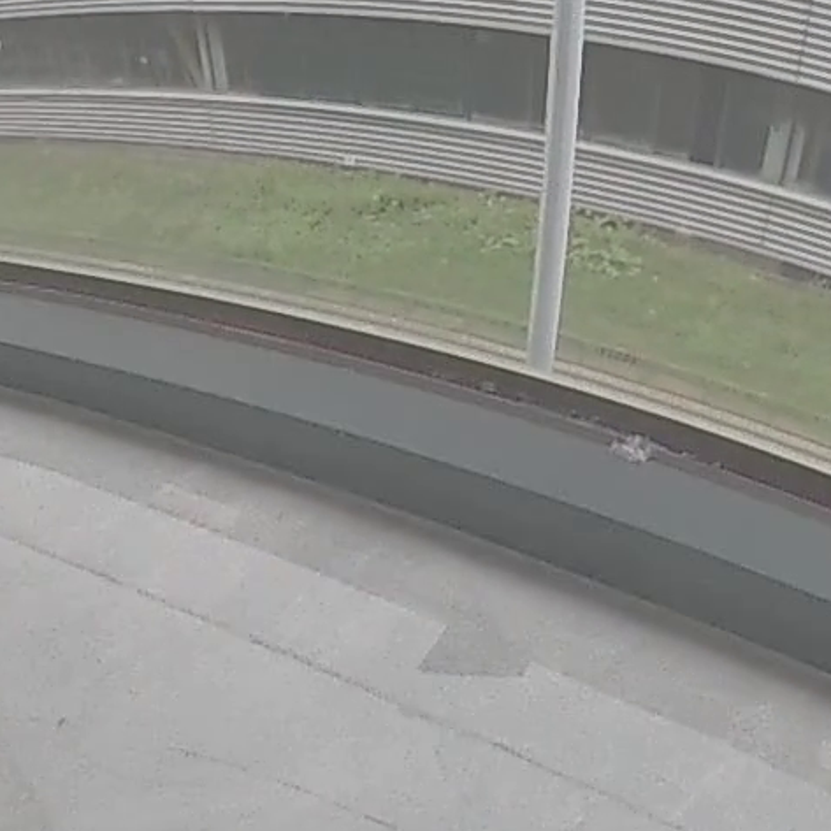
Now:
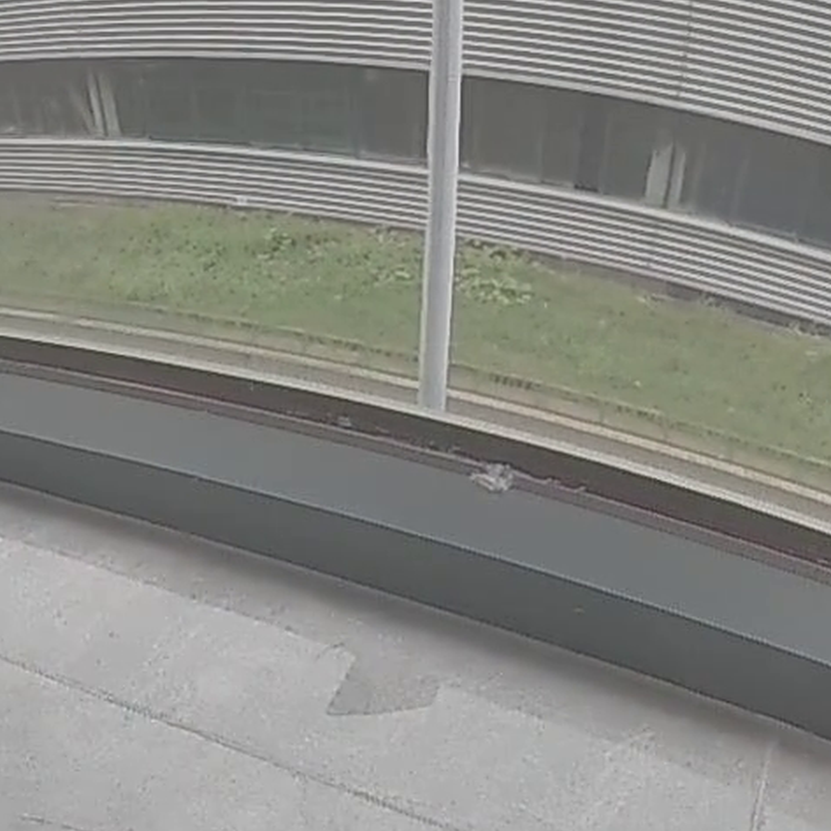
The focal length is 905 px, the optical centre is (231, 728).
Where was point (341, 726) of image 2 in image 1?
[476, 678]
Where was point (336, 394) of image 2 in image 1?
[477, 357]
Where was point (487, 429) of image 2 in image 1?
[614, 398]
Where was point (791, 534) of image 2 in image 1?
out of view
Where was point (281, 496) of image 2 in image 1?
[424, 453]
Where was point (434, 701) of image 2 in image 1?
[564, 659]
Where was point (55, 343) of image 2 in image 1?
[198, 295]
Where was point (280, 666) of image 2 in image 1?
[416, 617]
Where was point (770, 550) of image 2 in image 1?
out of view
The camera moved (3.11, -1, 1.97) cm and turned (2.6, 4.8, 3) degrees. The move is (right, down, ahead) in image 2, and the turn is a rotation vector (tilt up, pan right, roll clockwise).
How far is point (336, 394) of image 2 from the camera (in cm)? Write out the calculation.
Same point in image 1: (477, 357)
Lens distortion: too large to triangulate
Depth by eye ≈ 51.2 cm
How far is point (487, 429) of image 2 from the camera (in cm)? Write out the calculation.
Same point in image 1: (614, 398)
Lens distortion: too large to triangulate
Depth by eye ≈ 48.3 cm
